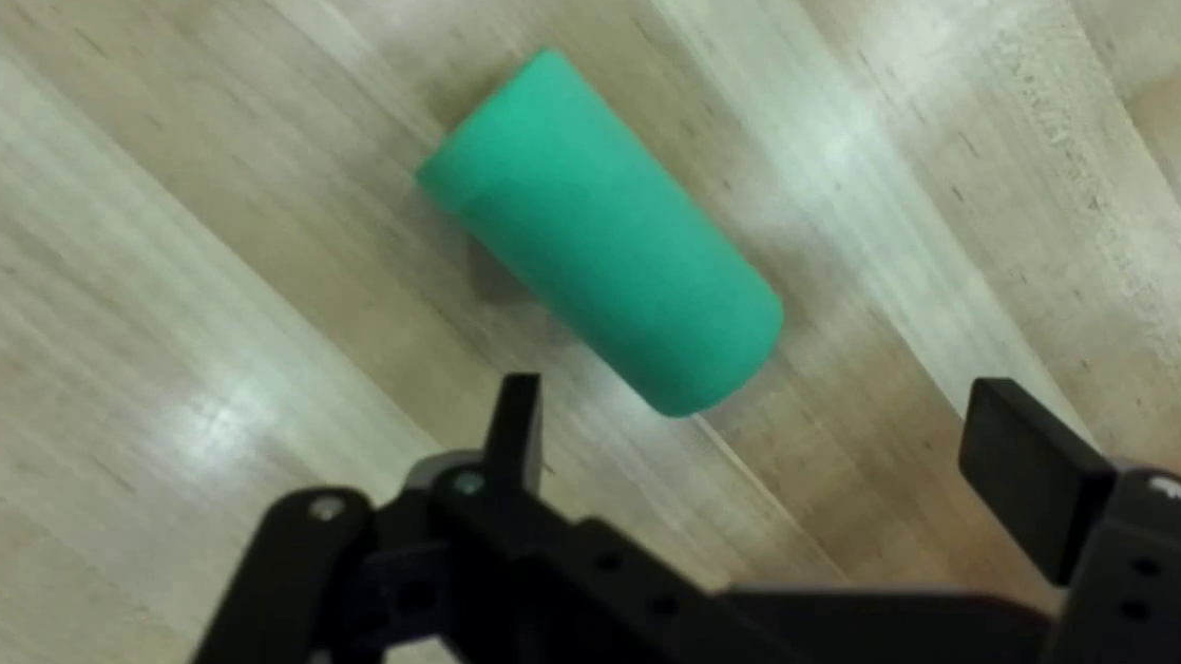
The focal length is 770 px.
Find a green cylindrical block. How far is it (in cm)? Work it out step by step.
Pixel: (549, 178)
Edges: (479, 108), (748, 378)
Size in pixels = sqrt((748 - 479)^2 + (378 - 108)^2) = 381 px
Real size ≈ 7.6 cm
Depth = focal length * real size / size in pixels = 770 * 7.6 / 381 = 15.4 cm
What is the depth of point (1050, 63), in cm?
18.9
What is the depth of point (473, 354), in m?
0.187
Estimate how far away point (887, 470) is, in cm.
21.4
